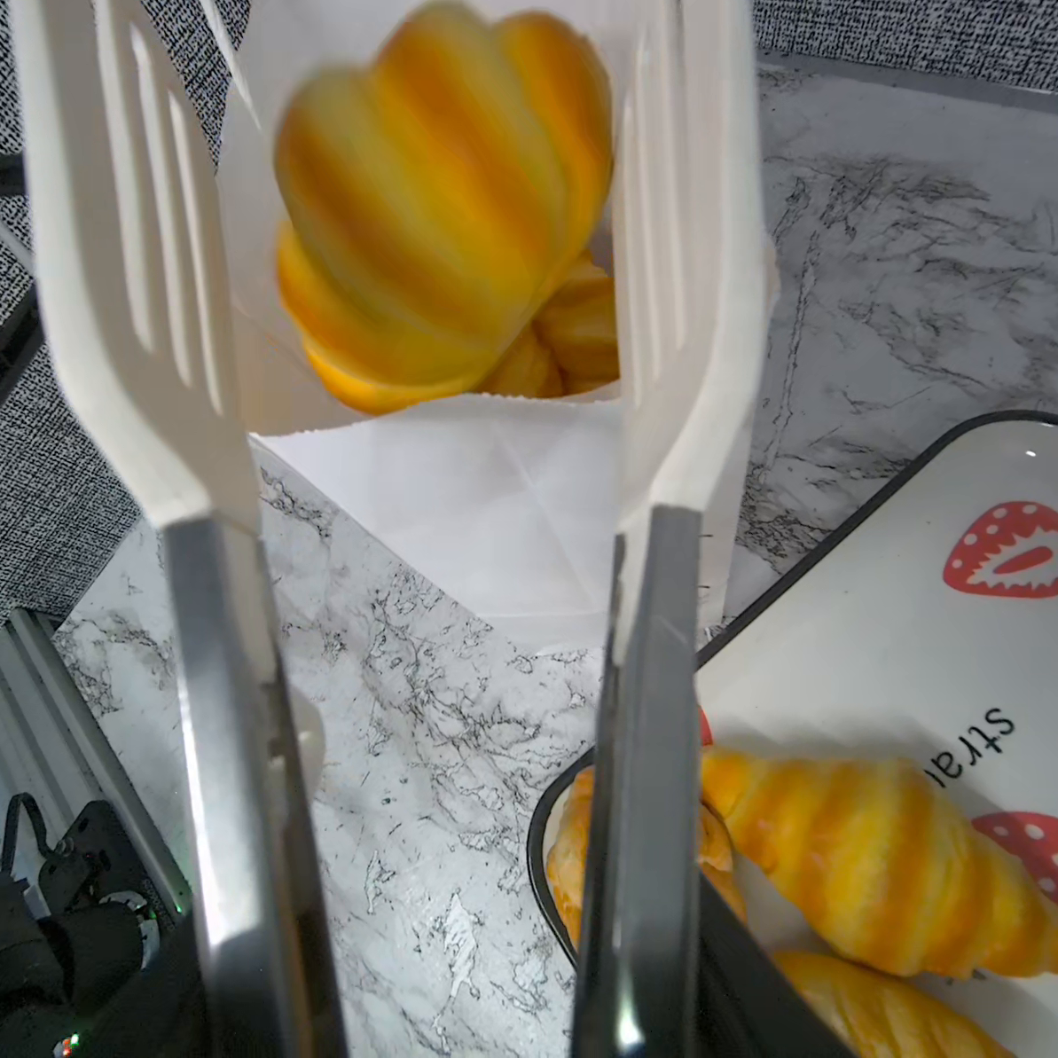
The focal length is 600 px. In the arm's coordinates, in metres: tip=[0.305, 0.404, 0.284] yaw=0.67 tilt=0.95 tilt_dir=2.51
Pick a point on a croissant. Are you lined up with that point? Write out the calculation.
Croissant: pixel (907, 889)
Spot straight below the gripper: (654, 822)
Offset right in the image ≈ 0.099 m
Offset up in the image ≈ -0.021 m
Image right, in the arm's axes = (cos(yaw), sin(yaw)) = (cos(0.67), sin(0.67)) = (0.784, 0.621)
Image up, in the arm's axes = (-sin(yaw), cos(yaw)) = (-0.621, 0.784)
Move = offset right × image right + offset up × image up = 0.099 × (0.784, 0.621) + (-0.021) × (-0.621, 0.784) = (0.091, 0.045) m
Goal = tip + move = (0.305, 0.404) + (0.091, 0.045) = (0.396, 0.449) m
Length of the move = √(0.091² + 0.045²) = 0.102 m
Lined up (within 0.02 m)? 0.102 ≥ 0.02, so no
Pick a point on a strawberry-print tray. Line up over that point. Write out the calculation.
Strawberry-print tray: pixel (1043, 627)
Spot straight below the gripper: (654, 822)
Offset right in the image ≈ 0.190 m
Offset up in the image ≈ 0.080 m
Image right, in the arm's axes = (cos(yaw), sin(yaw)) = (cos(0.67), sin(0.67)) = (0.784, 0.621)
Image up, in the arm's axes = (-sin(yaw), cos(yaw)) = (-0.621, 0.784)
Move = offset right × image right + offset up × image up = 0.190 × (0.784, 0.621) + 0.080 × (-0.621, 0.784) = (0.099, 0.181) m
Goal = tip + move = (0.305, 0.404) + (0.099, 0.181) = (0.404, 0.585) m
Length of the move = √(0.099² + 0.181²) = 0.206 m
Lined up before the move (within 0.02 m)? 0.206 ≥ 0.02, so no
